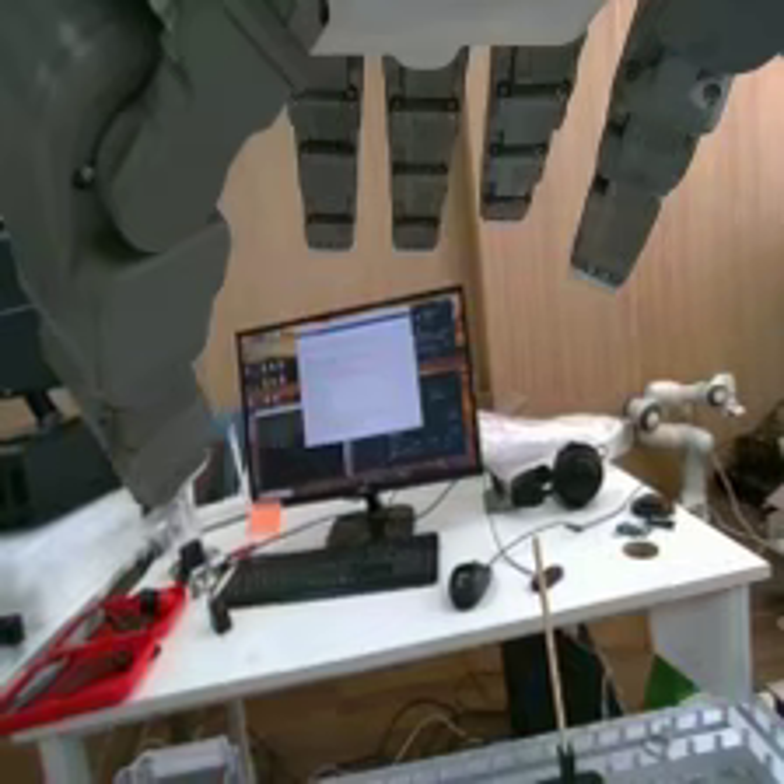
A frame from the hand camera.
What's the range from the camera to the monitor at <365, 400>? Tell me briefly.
I'd say 109.7 cm.
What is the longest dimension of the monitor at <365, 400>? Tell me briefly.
52.9 cm or so.
